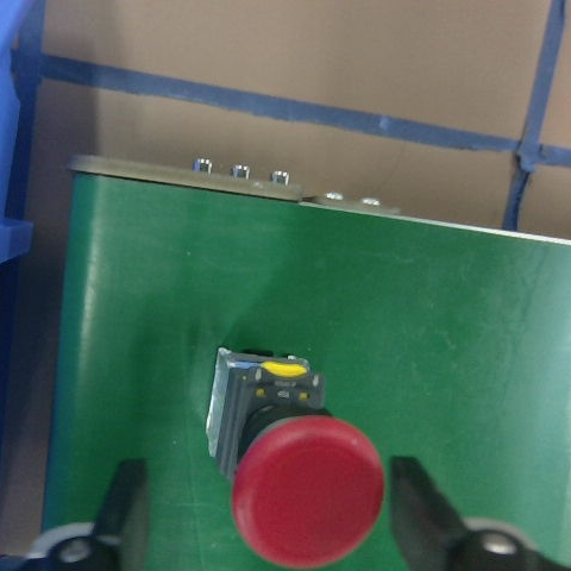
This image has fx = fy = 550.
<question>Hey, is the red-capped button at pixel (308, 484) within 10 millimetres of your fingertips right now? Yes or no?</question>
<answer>No</answer>
